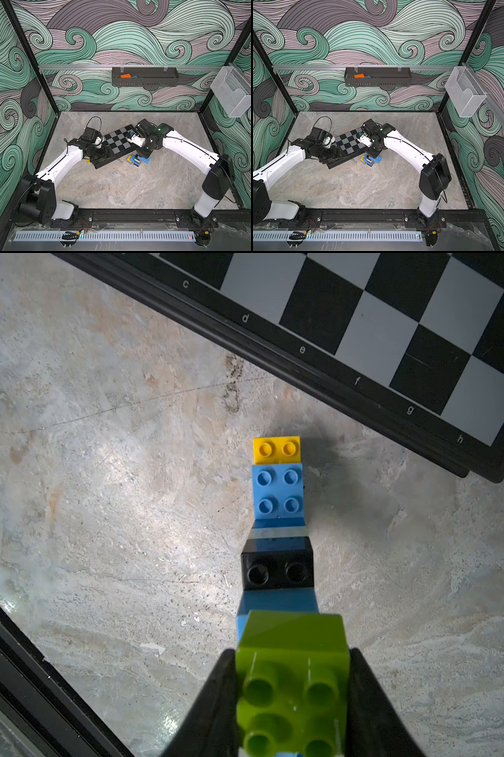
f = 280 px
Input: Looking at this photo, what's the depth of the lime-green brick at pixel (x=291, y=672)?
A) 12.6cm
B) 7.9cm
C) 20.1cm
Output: B
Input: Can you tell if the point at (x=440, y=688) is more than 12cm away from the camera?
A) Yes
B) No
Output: A
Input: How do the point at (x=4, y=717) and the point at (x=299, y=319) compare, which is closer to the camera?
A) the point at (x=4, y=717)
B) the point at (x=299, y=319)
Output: B
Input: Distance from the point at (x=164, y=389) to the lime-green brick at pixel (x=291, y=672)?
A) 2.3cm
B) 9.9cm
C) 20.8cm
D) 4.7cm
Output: C
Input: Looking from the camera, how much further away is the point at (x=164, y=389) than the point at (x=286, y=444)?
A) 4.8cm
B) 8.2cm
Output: A
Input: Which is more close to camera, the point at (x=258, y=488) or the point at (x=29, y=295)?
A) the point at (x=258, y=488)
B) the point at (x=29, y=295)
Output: A
